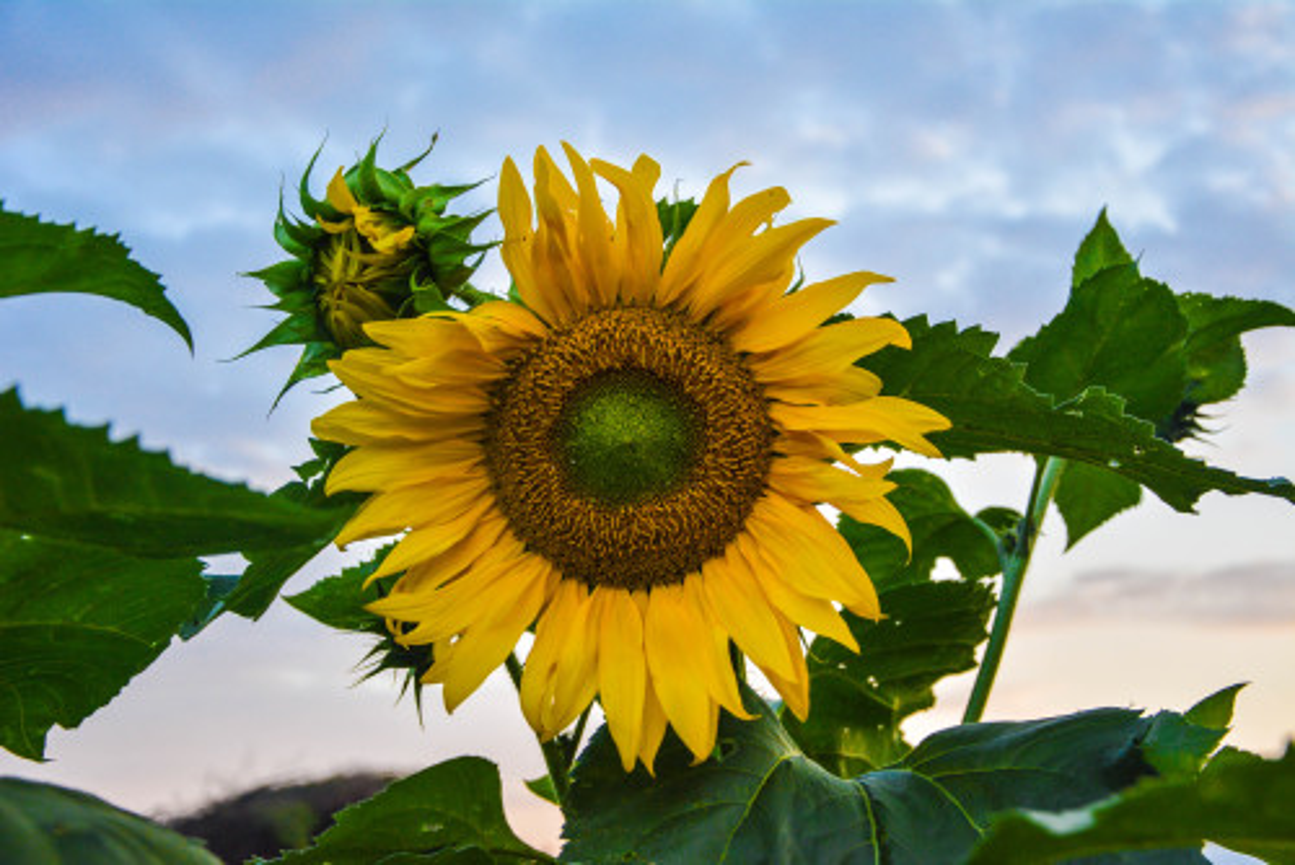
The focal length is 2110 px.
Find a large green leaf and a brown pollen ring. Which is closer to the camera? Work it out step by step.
Large green leaf: at (905, 630), depth ≈ 72.8 cm
Brown pollen ring: at (659, 516), depth ≈ 63.4 cm
Comparison: 63.4 < 72.8
Closer to the camera: brown pollen ring
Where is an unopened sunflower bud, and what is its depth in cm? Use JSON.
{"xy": [366, 260], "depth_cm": 60.4}
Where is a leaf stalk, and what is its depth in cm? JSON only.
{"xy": [1013, 578], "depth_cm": 76.8}
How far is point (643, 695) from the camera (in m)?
0.588
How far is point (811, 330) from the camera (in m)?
0.599
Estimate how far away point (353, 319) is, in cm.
60.3
